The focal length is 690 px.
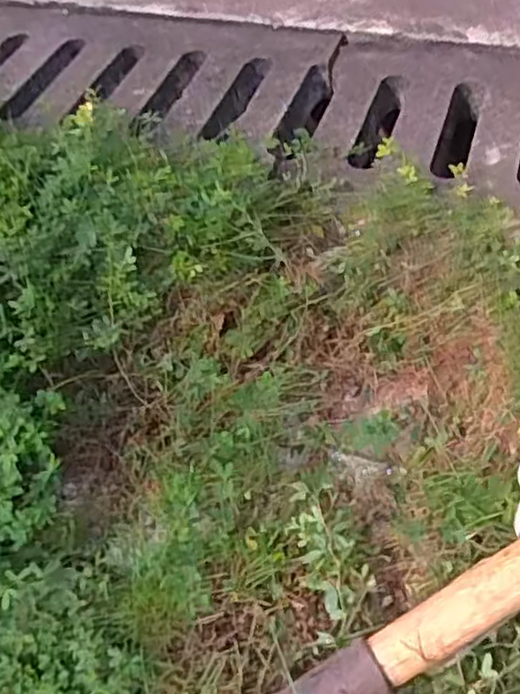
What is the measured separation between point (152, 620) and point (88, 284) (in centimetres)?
26.6

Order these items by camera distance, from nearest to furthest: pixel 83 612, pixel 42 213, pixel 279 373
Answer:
1. pixel 83 612
2. pixel 279 373
3. pixel 42 213

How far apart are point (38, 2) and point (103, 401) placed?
709 mm

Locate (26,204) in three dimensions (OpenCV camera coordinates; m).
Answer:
(-0.203, -0.126, 0.622)

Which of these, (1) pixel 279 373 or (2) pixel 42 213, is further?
(2) pixel 42 213

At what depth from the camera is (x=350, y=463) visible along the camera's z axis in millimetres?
498

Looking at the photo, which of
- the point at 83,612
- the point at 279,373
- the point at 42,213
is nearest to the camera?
the point at 83,612

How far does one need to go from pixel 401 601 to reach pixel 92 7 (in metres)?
0.859

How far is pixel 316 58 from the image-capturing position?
802mm

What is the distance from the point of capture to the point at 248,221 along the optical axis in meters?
0.557

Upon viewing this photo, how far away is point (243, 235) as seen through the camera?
56.2 cm

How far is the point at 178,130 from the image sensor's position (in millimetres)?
751

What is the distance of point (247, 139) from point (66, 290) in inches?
10.36

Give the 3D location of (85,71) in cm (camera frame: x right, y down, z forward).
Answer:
(-21.0, -33.9, 85.6)

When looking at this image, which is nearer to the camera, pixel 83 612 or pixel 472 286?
pixel 83 612

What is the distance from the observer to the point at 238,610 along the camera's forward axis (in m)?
0.445

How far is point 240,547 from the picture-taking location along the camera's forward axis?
17.58 inches

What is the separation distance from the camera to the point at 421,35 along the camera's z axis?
808 millimetres

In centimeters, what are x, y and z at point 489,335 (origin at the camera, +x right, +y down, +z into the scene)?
(18.0, -1.0, 52.0)

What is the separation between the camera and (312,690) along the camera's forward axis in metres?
0.358

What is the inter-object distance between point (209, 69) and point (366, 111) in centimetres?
21.0

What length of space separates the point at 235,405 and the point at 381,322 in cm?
13.4
